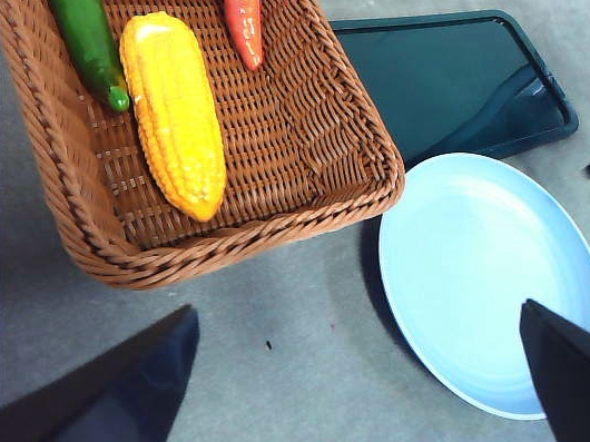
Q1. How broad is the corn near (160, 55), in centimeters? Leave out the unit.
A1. 4.4

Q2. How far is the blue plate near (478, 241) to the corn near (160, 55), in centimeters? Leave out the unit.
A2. 27.0

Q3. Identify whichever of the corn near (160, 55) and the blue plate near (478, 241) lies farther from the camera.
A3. blue plate

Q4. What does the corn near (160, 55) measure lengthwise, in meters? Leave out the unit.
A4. 0.134

